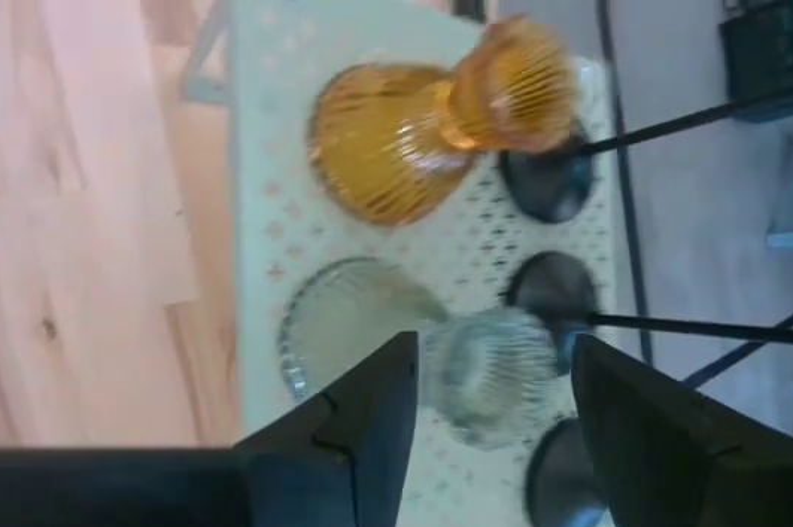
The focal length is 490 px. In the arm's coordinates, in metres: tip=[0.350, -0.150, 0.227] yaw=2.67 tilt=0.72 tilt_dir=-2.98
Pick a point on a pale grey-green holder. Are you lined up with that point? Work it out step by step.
Pale grey-green holder: pixel (488, 377)
Going straight down, the gripper lands at: (330, 326)
Gap right in the picture: about 0.024 m
Gap up in the picture: about -0.012 m
Picture right, in the arm's axes = (cos(yaw), sin(yaw)) = (cos(2.67), sin(2.67)) = (-0.891, 0.454)
Picture up, in the arm's axes = (-sin(yaw), cos(yaw)) = (-0.454, -0.891)
Move = gap right * picture right + gap up * picture up = 0.024 * (-0.891, 0.454) + (-0.012) * (-0.454, -0.891) = (-0.016, 0.022) m
Goal = tip + move = (0.350, -0.150) + (-0.016, 0.022) = (0.334, -0.128) m
Distance to move = sqrt((-0.016)^2 + 0.022^2) = 0.027 m
Lined up (within 0.02 m)? 0.027 >= 0.02, so no
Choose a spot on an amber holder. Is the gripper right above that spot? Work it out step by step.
Amber holder: pixel (437, 119)
Going straight down, the gripper lands at: (330, 326)
Gap right in the picture: about 0.020 m
Gap up in the picture: about 0.074 m
Picture right, in the arm's axes = (cos(yaw), sin(yaw)) = (cos(2.67), sin(2.67)) = (-0.891, 0.454)
Picture up, in the arm's axes = (-sin(yaw), cos(yaw)) = (-0.454, -0.891)
Move = gap right * picture right + gap up * picture up = 0.020 * (-0.891, 0.454) + 0.074 * (-0.454, -0.891) = (-0.051, -0.057) m
Goal = tip + move = (0.350, -0.150) + (-0.051, -0.057) = (0.299, -0.207) m
Distance to move = sqrt((-0.051)^2 + (-0.057)^2) = 0.076 m
Lined up (within 0.02 m)? 0.076 >= 0.02, so no
